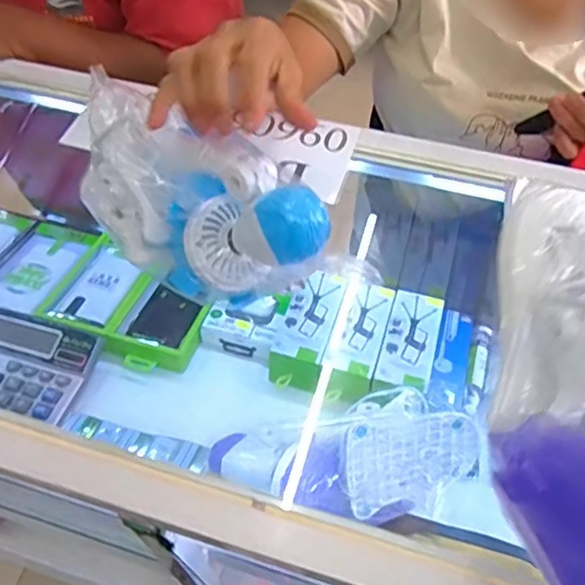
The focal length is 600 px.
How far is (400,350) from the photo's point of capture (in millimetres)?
709

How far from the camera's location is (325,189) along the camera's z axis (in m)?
0.569

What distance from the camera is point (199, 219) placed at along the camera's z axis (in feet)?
1.447

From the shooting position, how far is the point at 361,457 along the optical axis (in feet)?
1.888

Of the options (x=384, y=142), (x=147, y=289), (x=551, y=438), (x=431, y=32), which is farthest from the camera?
(x=147, y=289)

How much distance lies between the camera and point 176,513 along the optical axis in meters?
0.406

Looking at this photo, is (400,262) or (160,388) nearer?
(160,388)

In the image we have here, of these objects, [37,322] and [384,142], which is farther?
[37,322]

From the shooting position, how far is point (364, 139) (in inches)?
23.43

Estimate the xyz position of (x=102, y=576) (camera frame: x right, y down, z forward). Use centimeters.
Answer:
(-34.3, 51.3, 109.1)

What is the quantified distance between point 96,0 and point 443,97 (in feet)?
1.343

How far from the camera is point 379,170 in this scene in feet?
1.924

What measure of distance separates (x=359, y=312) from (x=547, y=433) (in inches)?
18.65

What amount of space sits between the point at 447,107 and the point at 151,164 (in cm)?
38.6

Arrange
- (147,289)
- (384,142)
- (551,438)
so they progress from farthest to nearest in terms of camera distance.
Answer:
(147,289), (384,142), (551,438)

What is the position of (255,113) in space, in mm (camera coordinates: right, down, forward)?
(-23, -110, 372)

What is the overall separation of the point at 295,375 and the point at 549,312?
43.1cm

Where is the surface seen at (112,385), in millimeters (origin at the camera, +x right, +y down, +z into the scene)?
(-212, 109, 712)

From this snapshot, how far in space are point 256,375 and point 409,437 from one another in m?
0.225

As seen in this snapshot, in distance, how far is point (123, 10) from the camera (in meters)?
0.690

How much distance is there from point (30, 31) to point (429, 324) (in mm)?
577

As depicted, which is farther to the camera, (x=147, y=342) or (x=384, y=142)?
(x=147, y=342)

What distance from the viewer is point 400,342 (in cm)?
71.9
